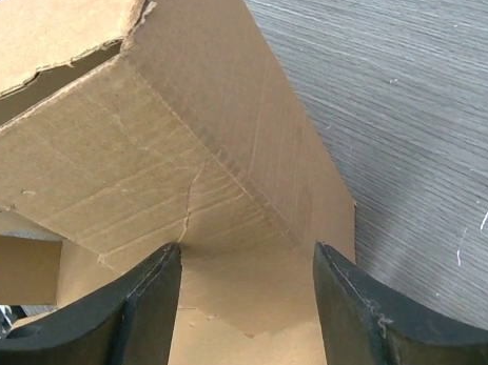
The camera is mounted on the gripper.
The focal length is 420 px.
**Question:** Tell me the gap between the fingertips and the box at [111, 116]. Answer in inches.
**Answer:** 2.8

